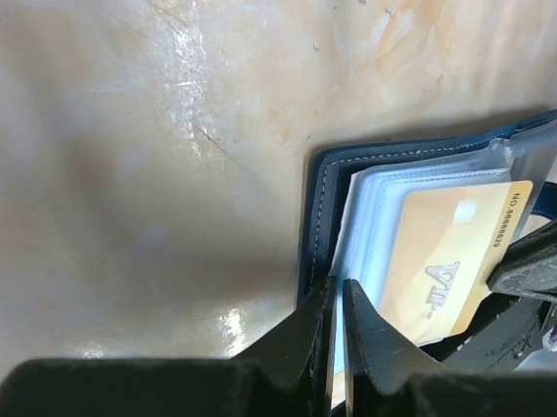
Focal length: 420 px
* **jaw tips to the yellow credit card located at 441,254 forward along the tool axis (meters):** 0.016
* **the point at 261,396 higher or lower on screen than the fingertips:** lower
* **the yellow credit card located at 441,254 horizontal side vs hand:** right
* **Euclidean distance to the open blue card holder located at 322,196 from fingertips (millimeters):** 38
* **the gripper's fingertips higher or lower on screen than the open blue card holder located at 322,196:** lower
